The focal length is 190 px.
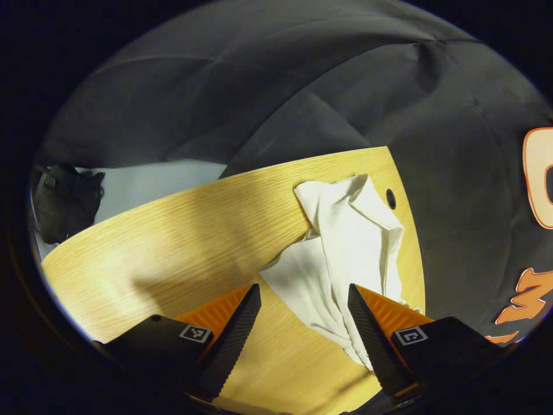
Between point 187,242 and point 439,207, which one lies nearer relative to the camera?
point 187,242

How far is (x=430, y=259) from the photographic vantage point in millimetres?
445

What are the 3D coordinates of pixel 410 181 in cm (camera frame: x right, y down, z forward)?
(41.0, -9.5, 45.6)

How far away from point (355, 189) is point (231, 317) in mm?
312

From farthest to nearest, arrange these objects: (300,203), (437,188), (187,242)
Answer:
1. (437,188)
2. (300,203)
3. (187,242)

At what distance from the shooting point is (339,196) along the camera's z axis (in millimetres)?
302

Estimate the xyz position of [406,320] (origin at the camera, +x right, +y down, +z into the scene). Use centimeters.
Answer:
(7.1, 7.5, 6.7)

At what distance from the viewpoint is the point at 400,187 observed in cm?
47.4

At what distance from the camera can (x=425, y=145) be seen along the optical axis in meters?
0.367

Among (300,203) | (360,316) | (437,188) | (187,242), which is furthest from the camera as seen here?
(437,188)

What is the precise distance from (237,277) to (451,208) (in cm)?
57.4

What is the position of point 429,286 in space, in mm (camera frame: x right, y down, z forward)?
(552, 338, 447)

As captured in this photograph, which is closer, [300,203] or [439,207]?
[300,203]

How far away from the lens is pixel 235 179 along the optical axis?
0.213m

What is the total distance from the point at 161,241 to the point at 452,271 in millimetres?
744

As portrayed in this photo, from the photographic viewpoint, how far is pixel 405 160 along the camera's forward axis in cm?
44.5

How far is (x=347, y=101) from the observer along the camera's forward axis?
405mm

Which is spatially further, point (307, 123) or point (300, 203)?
point (307, 123)

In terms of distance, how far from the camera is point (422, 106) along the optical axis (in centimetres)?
29.5

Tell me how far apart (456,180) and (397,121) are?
0.836 ft

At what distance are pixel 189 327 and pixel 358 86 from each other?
0.576 m

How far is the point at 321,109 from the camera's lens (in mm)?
454

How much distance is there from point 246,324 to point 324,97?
0.557 meters
